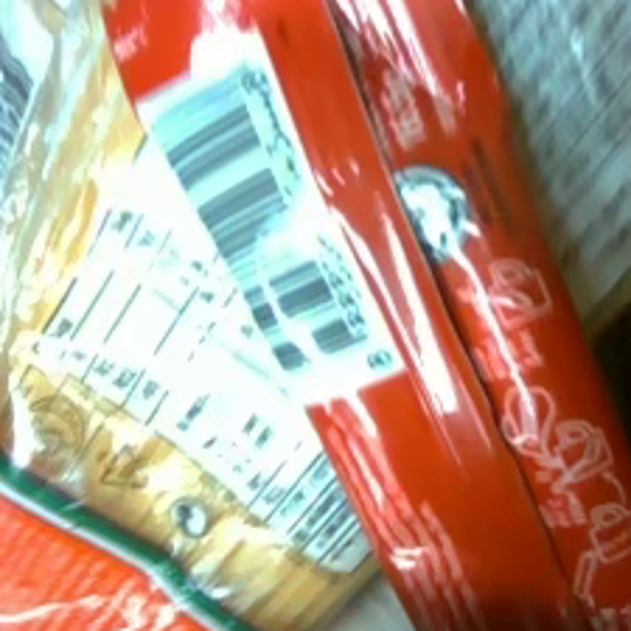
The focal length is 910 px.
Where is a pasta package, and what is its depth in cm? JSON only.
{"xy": [312, 85], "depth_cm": 7.9}
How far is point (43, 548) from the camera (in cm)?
11.7
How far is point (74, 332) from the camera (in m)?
0.102
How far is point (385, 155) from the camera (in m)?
0.079
